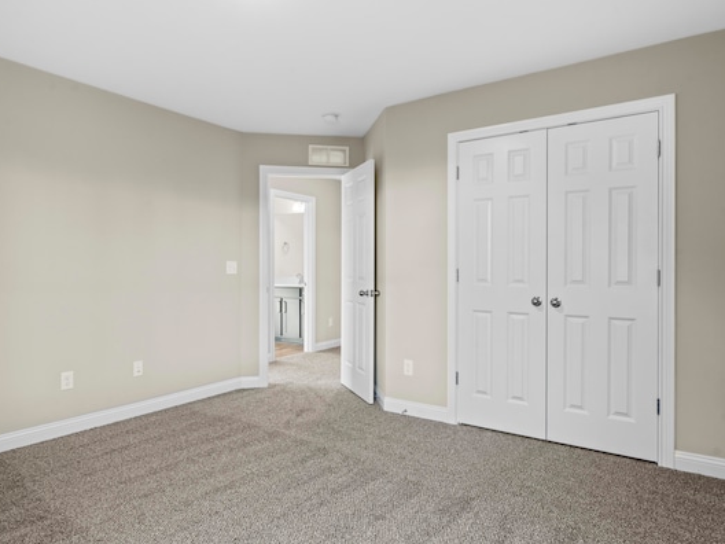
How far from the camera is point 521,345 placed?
3.31m

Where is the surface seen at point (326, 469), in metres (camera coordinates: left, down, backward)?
(0.21, 1.14, -2.75)

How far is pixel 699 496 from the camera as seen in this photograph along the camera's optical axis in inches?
97.3

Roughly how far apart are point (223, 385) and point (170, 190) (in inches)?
72.2

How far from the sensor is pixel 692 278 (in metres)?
2.74

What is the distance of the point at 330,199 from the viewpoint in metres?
6.79

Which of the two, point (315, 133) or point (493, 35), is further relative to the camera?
point (315, 133)

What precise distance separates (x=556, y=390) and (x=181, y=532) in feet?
7.79

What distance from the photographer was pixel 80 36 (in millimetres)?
2677

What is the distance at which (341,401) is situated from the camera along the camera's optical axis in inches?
164

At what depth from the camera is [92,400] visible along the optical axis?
3.47 m

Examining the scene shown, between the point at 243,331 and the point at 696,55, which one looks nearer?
the point at 696,55

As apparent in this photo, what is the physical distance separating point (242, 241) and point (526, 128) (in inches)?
108

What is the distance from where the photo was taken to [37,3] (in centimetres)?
234

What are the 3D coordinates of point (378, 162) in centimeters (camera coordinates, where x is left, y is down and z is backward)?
(-14, -95, -414)

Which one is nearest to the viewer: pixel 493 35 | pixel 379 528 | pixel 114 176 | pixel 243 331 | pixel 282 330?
pixel 379 528

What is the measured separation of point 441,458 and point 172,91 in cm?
322

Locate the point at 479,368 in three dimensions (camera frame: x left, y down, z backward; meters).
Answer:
(-0.85, 0.70, -3.47)

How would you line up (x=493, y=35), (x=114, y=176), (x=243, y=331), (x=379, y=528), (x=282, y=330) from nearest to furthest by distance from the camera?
(x=379, y=528)
(x=493, y=35)
(x=114, y=176)
(x=243, y=331)
(x=282, y=330)

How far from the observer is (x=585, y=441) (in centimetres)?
308

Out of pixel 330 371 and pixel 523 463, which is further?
pixel 330 371

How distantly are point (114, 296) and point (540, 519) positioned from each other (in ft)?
10.5

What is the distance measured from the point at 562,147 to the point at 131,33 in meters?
2.71
